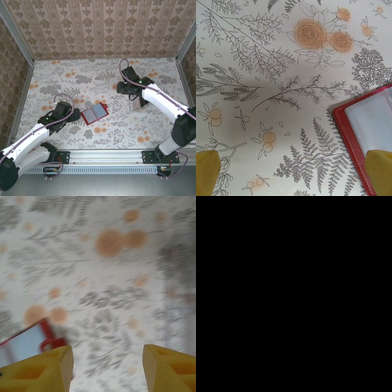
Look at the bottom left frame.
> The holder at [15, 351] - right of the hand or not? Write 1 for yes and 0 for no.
0
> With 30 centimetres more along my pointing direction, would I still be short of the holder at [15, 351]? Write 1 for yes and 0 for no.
0
